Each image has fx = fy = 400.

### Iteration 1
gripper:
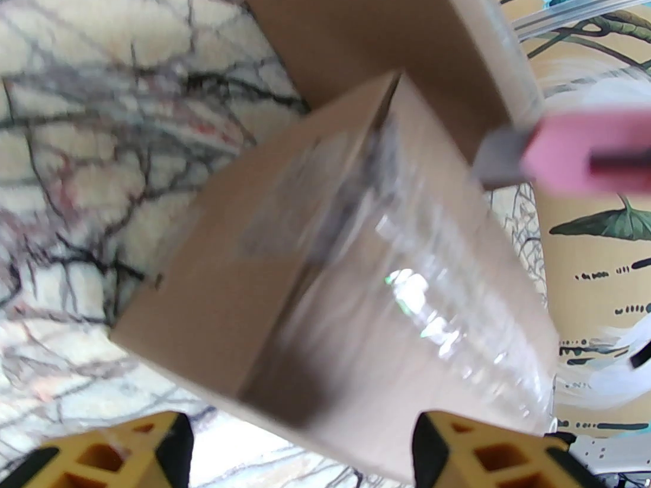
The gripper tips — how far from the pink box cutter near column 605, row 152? 9.9 cm

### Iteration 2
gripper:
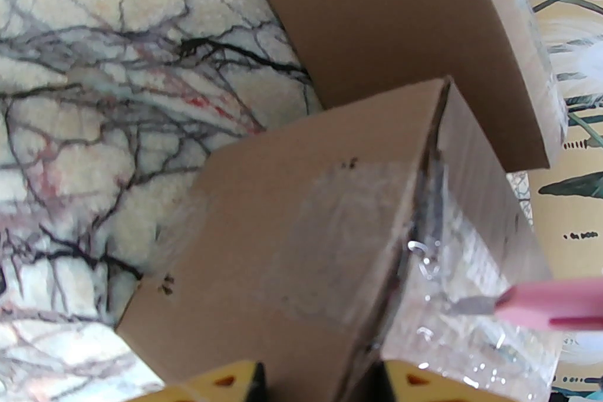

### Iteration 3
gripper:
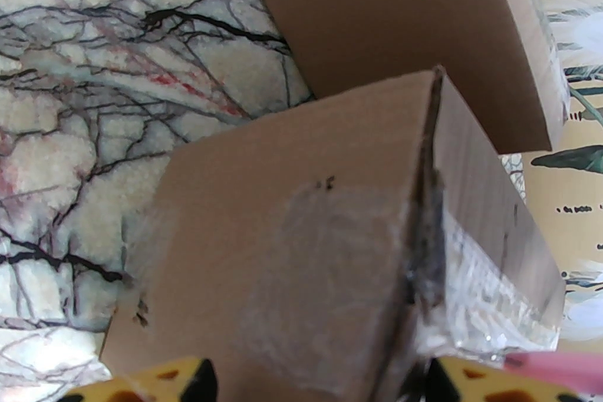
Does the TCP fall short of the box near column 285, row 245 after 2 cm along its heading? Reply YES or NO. YES
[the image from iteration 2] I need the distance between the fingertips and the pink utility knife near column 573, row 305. 7.1 cm
